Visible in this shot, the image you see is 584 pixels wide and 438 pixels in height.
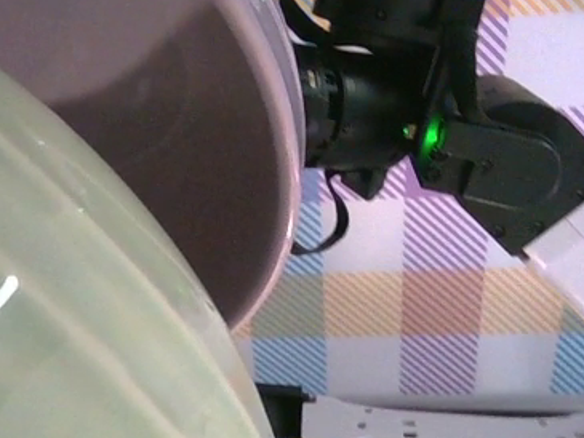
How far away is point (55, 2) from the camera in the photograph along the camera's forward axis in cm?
15.4

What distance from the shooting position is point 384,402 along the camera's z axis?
788mm

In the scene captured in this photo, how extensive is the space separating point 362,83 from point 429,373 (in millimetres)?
556

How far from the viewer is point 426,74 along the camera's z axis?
0.295m

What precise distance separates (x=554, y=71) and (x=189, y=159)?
52.2 centimetres

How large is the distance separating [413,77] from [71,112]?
0.177 m

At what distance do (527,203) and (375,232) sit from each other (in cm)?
39.8

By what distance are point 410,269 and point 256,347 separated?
207 millimetres

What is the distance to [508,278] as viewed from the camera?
70.3 centimetres

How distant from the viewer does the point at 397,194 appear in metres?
0.665

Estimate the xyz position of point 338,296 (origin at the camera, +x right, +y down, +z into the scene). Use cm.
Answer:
(5.2, 8.9, 72.1)

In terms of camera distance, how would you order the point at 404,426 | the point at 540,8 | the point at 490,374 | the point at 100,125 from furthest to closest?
the point at 490,374
the point at 540,8
the point at 404,426
the point at 100,125

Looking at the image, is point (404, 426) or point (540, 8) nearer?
point (404, 426)

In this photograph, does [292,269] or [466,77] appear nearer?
[466,77]

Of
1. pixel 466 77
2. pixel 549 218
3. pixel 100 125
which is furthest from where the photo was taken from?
pixel 549 218

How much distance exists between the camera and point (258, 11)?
0.113 metres

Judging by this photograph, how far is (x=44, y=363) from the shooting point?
0.171ft

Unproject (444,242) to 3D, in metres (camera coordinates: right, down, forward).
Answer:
(0.162, 0.025, 0.687)

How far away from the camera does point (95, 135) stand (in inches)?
6.84

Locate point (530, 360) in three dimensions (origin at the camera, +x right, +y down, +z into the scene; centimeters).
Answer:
(27.7, 16.6, 74.9)

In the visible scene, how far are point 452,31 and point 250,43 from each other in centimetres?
18.9

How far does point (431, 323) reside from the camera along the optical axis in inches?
28.85
